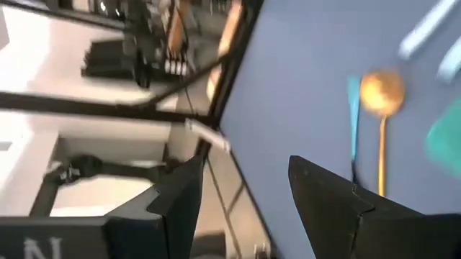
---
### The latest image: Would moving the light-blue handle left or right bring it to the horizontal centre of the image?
Left

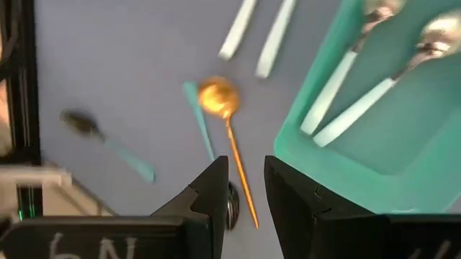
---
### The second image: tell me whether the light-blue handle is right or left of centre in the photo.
Left

